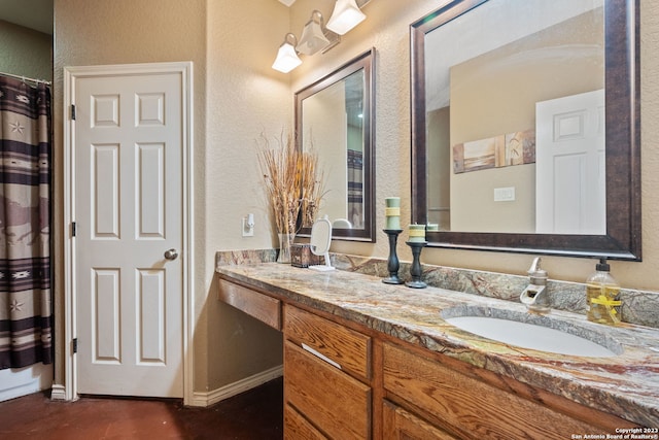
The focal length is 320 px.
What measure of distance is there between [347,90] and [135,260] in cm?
161

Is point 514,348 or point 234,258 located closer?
point 514,348

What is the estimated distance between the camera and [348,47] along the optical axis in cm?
180

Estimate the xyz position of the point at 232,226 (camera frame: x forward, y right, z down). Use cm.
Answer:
(199, -61, 4)

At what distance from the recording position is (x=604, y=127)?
912mm

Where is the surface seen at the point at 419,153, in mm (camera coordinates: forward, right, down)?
(1404, 402, -298)

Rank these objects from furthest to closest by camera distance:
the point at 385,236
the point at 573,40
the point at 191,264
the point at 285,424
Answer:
the point at 191,264, the point at 385,236, the point at 285,424, the point at 573,40

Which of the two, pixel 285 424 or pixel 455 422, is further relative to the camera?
pixel 285 424

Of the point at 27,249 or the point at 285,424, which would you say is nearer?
the point at 285,424

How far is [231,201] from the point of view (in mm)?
1982

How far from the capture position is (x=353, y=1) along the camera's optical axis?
62.2 inches

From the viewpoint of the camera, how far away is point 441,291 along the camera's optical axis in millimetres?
1228

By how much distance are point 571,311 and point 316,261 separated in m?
1.21

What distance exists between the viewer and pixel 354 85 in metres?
1.78

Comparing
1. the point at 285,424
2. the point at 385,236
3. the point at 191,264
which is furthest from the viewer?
the point at 191,264

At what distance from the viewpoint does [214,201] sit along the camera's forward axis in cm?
191

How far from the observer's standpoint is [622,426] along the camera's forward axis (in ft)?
1.57

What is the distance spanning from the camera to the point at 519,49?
3.66ft

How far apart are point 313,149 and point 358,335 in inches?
55.7

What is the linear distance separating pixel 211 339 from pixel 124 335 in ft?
1.70

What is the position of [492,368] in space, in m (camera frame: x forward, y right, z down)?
(0.62, 0.32, 0.29)

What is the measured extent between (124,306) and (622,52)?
249 cm

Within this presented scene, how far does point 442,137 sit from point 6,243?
247 centimetres
